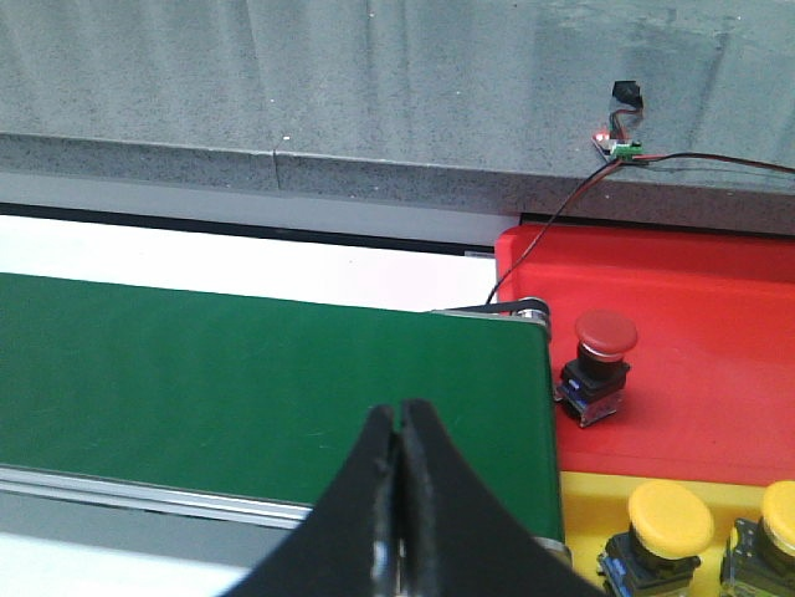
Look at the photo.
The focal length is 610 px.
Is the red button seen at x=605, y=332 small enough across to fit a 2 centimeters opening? no
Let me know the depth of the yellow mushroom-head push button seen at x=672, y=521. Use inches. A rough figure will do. Close to 11 inches.
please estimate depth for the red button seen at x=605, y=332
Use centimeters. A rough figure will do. 38 centimeters from the camera.
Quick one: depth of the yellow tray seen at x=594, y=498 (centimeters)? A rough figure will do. It's roughly 35 centimeters from the lens.
